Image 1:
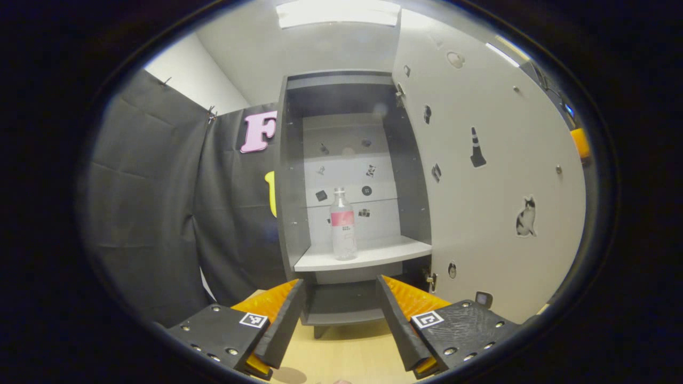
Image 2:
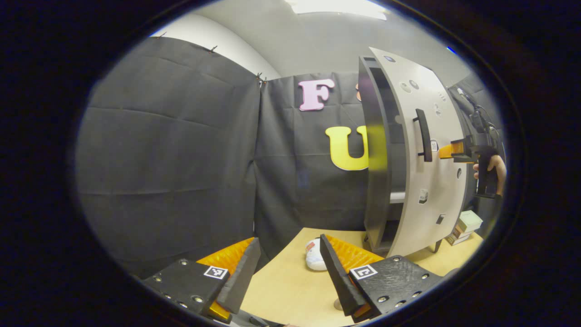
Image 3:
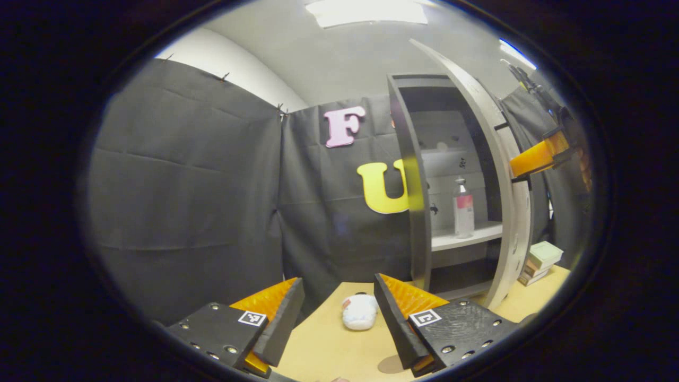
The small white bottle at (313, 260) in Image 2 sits 17.0 in from the camera.
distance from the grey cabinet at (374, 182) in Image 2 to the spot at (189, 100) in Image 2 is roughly 40.8 in
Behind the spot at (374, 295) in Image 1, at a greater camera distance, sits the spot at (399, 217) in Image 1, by 7.2 in.
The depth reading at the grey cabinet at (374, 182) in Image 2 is 21.7 in.
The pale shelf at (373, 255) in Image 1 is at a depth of 16.0 in.
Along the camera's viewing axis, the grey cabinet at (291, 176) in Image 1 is 18.5 in out.
